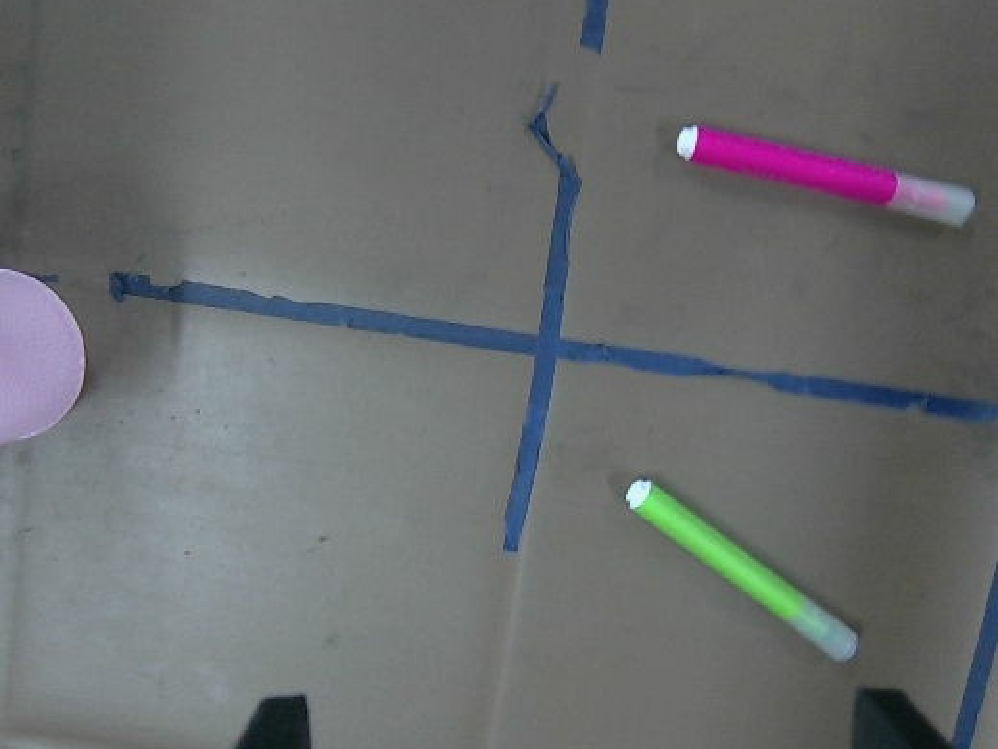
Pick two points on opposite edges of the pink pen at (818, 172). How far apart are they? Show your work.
Physical size ≈ 13.5 cm
Endpoints: (678, 140), (971, 209)
Apparent size = sqrt((971 - 678)^2 + (209 - 140)^2) = 301 px
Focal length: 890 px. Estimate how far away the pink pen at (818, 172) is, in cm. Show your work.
Distance = focal length * physical size / apparent size = 890 * 13.5 / 301 = 39.9 cm
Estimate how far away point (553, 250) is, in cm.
41.5
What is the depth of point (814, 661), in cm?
44.1
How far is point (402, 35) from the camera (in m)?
0.402
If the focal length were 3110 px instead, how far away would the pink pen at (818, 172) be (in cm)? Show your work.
Distance = focal length * physical size / apparent size = 3110 * 13.5 / 301 = 139.5 cm
